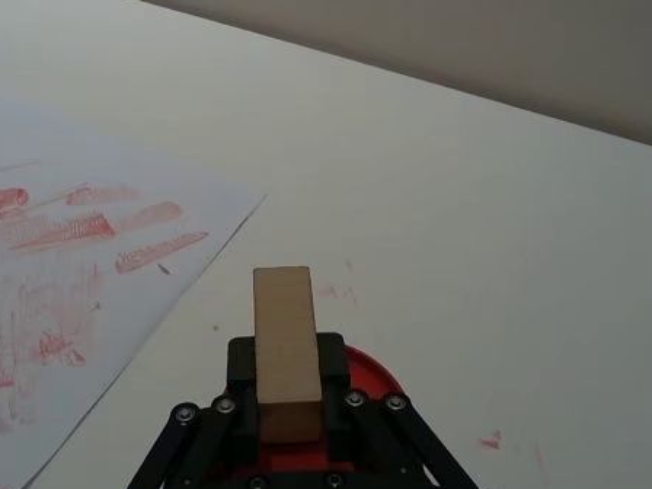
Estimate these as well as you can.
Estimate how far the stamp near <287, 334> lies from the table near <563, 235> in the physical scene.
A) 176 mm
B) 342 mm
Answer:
A
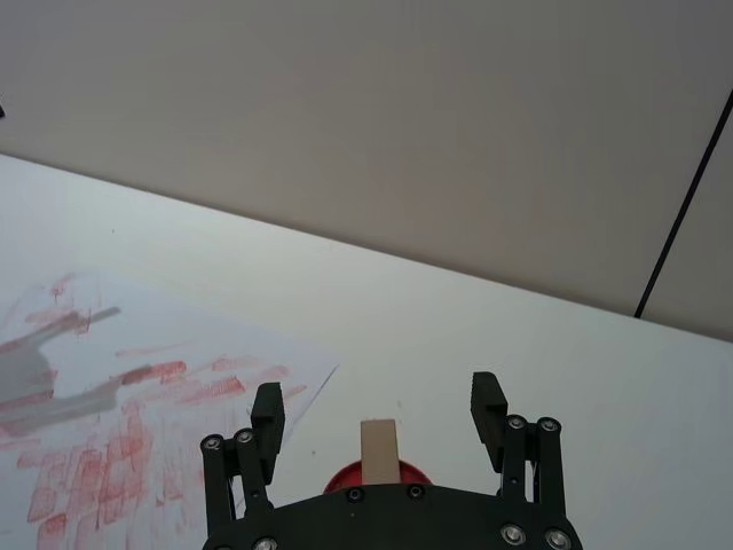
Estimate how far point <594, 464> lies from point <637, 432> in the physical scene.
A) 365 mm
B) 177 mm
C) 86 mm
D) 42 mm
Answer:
D
